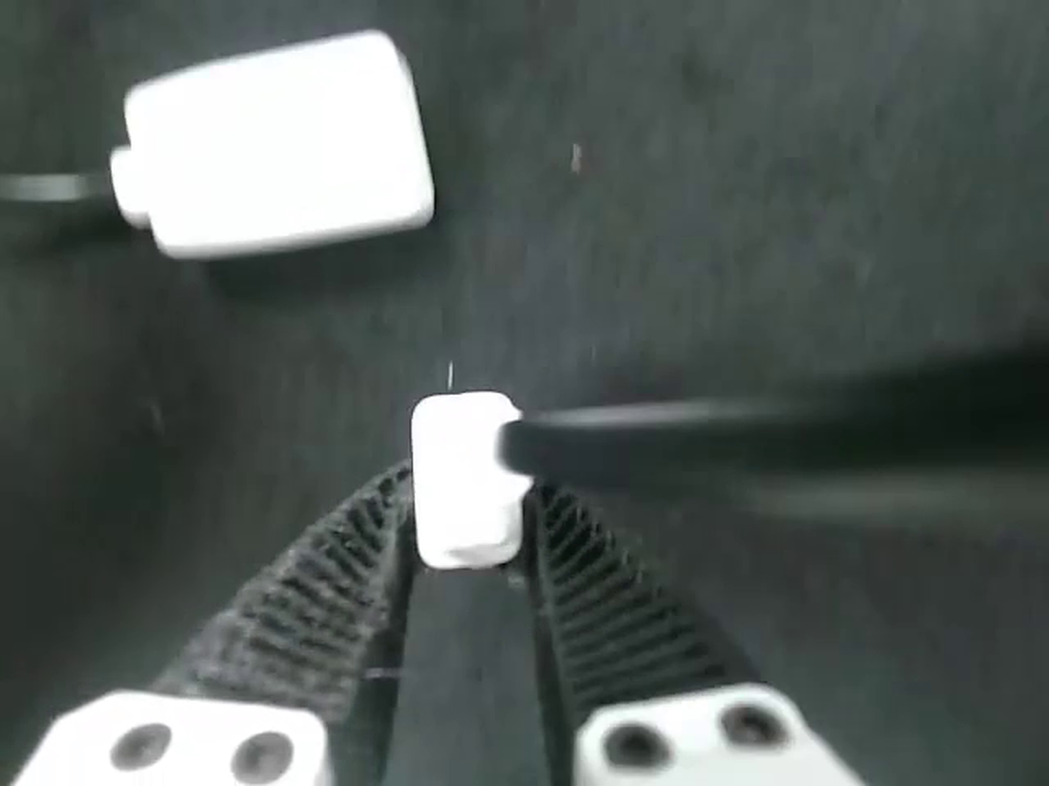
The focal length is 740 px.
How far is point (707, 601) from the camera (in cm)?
15.6
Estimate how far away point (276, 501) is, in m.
0.155
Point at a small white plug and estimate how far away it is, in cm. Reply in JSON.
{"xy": [466, 467], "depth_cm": 11.8}
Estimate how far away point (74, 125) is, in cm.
14.6
